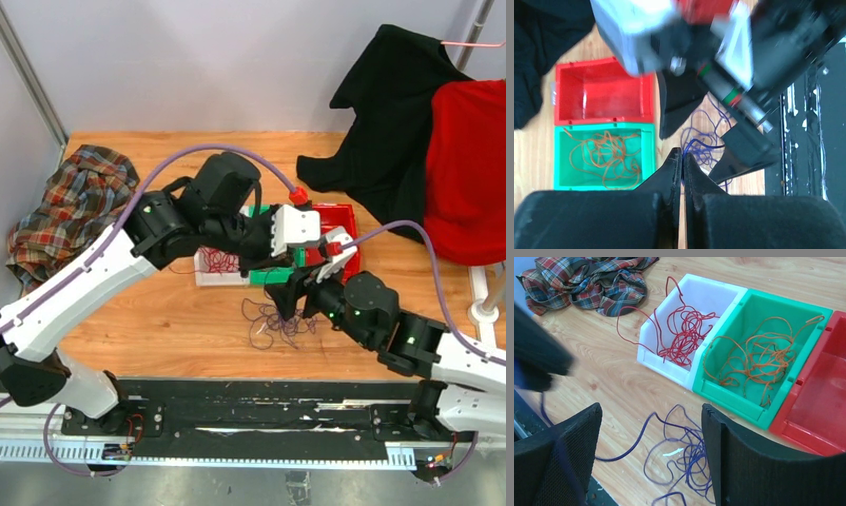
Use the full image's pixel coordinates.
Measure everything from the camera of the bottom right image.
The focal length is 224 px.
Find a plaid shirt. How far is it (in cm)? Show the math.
Pixel: (588, 277)
Opposite edges: (522, 287), (646, 287)
Size in the image = 646 - 522 = 124 px
Physical size ~ 30.4 cm
Distance from the camera = focal length * physical size / size in the image = 224 * 30.4 / 124 = 54.9 cm
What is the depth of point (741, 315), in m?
0.349
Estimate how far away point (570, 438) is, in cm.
9.5
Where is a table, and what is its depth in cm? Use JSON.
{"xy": [609, 376], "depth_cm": 44.8}
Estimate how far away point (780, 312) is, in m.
0.338
